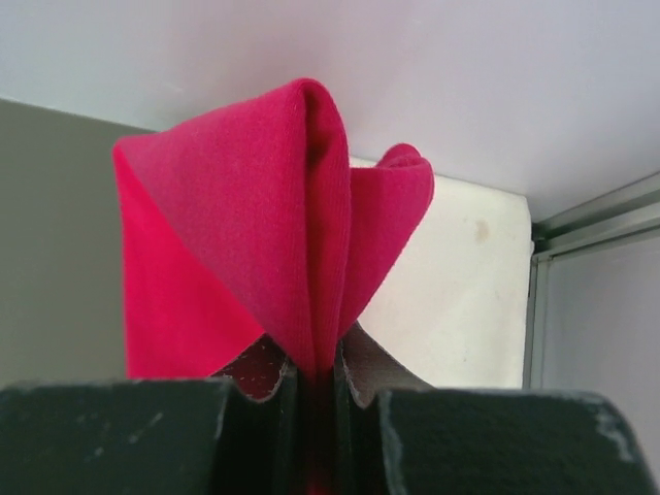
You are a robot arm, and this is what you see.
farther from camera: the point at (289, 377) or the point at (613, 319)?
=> The point at (613, 319)
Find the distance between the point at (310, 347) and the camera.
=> ~0.09 meters
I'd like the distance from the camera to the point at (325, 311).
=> ~0.09 meters
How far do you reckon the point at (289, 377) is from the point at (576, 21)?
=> ~0.17 meters
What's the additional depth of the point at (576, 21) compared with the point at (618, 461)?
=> ~0.12 meters
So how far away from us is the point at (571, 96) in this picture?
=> ~0.19 meters
